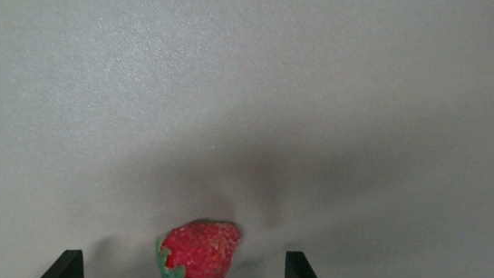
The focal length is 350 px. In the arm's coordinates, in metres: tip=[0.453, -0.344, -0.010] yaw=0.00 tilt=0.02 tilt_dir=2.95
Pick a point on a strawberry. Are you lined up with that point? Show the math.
Strawberry: at (195, 253)
Going straight down, the gripper lands at: (184, 259)
Offset right in the picture ~ 0.007 m
Offset up in the picture ~ 0.015 m
Picture right, in the arm's axes = (cos(yaw), sin(yaw)) = (cos(0.00), sin(0.00)) = (1.000, 0.000)
Picture up, in the arm's axes = (-sin(yaw), cos(yaw)) = (0.000, 1.000)
Move = offset right * picture right + offset up * picture up = 0.007 * (1.000, 0.000) + 0.015 * (0.000, 1.000) = (0.007, 0.015) m
New position = tip + move = (0.453, -0.344) + (0.007, 0.015) = (0.460, -0.329) m
Distance to move = sqrt(0.007**2 + 0.015**2) = 0.017 m
Lined up (within 0.02 m)? 0.017 < 0.02, so yes
